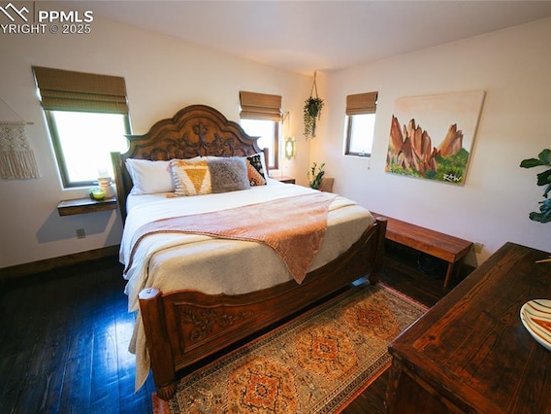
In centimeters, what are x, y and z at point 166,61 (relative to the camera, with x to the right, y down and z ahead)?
(-126, -167, 276)

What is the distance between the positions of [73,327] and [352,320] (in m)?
2.15

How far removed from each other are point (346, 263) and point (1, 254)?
10.7 ft

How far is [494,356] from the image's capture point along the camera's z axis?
0.80 meters

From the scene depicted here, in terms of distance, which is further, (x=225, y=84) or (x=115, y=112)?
(x=225, y=84)

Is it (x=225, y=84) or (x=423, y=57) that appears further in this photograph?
(x=225, y=84)

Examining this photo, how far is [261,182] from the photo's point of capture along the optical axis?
3036 mm

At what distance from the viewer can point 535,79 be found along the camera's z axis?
1.96 meters

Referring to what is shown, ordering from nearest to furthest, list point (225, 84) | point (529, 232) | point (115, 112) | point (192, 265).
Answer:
1. point (192, 265)
2. point (529, 232)
3. point (115, 112)
4. point (225, 84)

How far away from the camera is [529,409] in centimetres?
64

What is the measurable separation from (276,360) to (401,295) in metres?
1.33

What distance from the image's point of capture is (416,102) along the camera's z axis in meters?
2.76

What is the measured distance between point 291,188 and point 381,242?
1192 mm

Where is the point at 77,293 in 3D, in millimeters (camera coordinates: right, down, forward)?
(-1808, 783, 2206)

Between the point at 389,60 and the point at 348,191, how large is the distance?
6.09 ft

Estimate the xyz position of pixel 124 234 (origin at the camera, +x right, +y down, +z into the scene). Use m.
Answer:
(-1.23, 0.23, 1.96)

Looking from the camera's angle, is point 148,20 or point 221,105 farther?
point 221,105

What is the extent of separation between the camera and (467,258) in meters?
2.57

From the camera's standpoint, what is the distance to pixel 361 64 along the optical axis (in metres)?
3.30

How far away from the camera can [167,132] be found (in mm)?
2860

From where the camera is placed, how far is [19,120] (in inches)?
87.2

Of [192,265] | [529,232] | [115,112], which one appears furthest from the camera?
[115,112]

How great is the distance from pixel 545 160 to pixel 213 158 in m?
3.03
